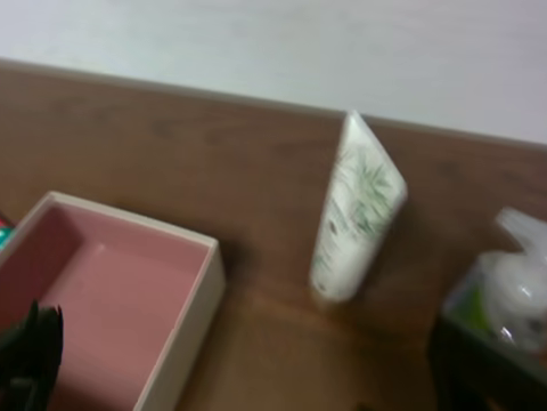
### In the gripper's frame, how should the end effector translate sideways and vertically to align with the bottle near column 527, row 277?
18.8 centimetres right / 7.5 centimetres down

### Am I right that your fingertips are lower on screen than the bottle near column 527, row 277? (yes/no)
Yes

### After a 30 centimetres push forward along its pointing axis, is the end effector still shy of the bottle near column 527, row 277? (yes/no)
No

